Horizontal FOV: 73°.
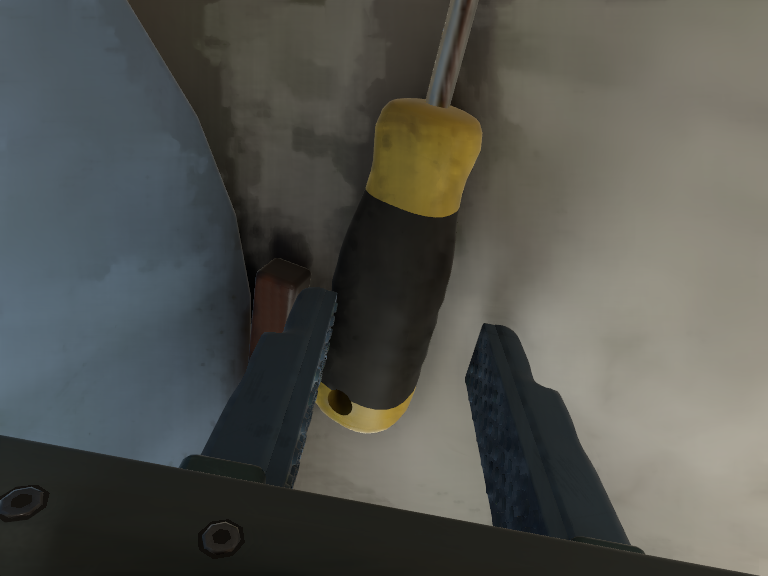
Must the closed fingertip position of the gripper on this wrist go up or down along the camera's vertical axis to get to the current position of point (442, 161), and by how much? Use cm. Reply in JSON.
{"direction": "up", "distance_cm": 4.4}

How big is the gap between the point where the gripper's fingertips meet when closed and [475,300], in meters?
0.028

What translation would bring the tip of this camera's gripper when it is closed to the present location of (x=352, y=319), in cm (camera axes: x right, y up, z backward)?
(-1.4, 0.5, 0.6)

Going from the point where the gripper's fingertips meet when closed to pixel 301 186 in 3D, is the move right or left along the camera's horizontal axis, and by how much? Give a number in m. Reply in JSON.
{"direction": "left", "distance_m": 0.032}

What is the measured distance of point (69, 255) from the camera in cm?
10.9

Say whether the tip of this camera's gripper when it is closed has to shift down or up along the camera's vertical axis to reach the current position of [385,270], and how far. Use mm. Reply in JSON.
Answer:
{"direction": "up", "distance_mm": 19}

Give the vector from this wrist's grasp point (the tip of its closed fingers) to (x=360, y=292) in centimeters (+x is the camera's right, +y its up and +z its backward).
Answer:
(-1.2, 1.3, 1.0)

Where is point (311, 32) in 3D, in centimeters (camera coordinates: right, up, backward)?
(-2.0, 7.0, -14.3)

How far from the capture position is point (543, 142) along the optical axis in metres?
0.136

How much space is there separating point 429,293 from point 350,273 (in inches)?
0.87

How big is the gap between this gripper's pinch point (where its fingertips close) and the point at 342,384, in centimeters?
2.4

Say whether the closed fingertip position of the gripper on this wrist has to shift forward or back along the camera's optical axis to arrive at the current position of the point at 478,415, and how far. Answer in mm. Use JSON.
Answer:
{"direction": "back", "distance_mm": 20}

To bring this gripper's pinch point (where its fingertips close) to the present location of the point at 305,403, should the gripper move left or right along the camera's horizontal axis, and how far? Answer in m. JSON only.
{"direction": "left", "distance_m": 0.021}

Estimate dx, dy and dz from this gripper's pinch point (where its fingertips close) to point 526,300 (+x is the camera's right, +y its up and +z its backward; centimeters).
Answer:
(3.8, 1.0, -0.6)

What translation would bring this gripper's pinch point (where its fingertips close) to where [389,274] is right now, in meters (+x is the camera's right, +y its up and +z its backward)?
(-0.004, 0.018, 0.016)

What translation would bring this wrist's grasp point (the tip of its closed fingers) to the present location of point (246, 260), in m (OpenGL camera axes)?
(-0.055, 0.024, -0.035)

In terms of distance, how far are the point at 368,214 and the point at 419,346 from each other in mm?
42

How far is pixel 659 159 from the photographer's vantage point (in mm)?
129

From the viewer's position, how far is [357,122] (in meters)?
0.150

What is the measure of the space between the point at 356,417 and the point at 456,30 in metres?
0.109
